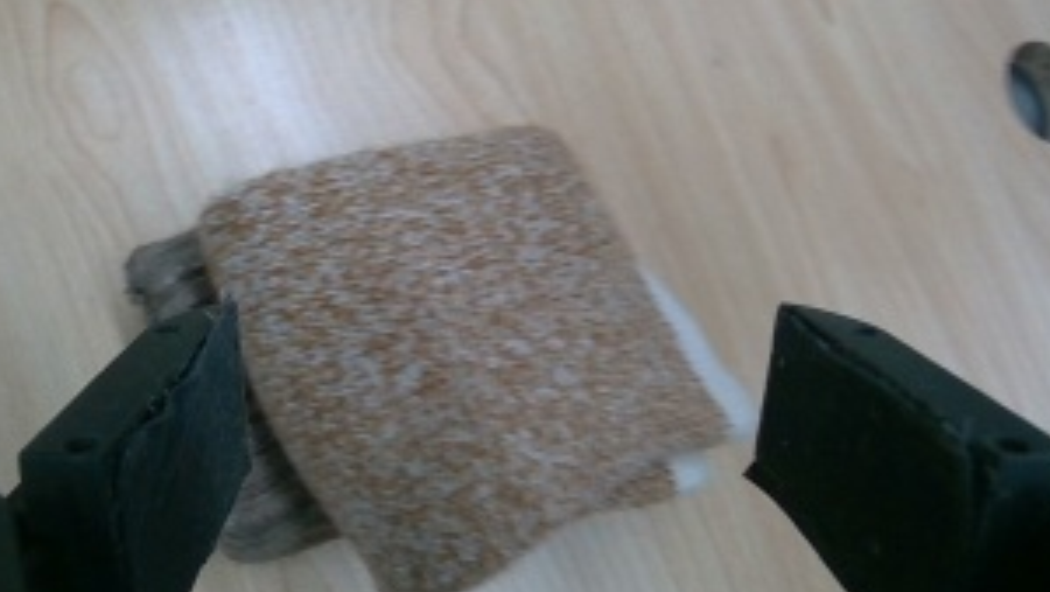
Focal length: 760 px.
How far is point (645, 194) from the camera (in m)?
0.269
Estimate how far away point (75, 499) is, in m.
0.065
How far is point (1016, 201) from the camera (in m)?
0.321
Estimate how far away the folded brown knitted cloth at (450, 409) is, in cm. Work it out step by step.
Actual span ≈ 8.8 cm
Edges: (336, 159), (517, 554)
Span in pixels = sqrt((517 - 336)^2 + (554 - 159)^2) = 434 px
Depth = focal length * actual span / span in pixels = 760 * 8.8 / 434 = 15.4 cm
